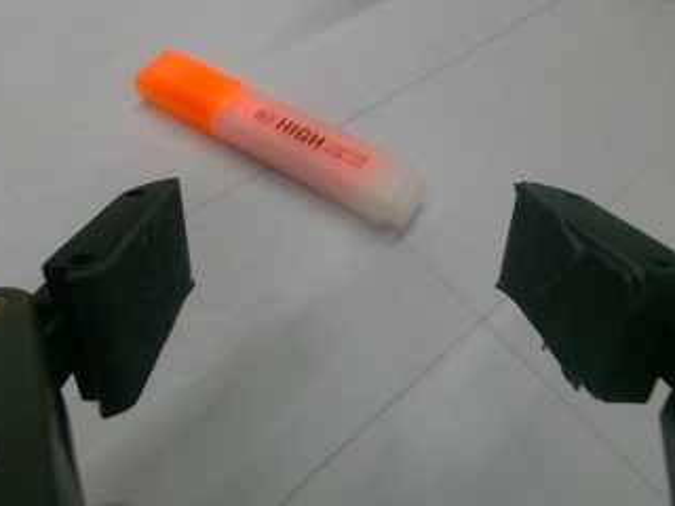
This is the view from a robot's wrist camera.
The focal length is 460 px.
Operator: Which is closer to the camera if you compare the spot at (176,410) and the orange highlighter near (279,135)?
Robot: The spot at (176,410)
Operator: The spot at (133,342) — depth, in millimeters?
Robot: Approximately 81 mm
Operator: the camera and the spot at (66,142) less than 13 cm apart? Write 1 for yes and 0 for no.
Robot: 0
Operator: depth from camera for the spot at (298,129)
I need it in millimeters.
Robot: Approximately 167 mm
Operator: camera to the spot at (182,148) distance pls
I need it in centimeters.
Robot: Approximately 17.5 cm
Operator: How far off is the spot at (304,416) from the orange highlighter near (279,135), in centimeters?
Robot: Approximately 9.7 cm
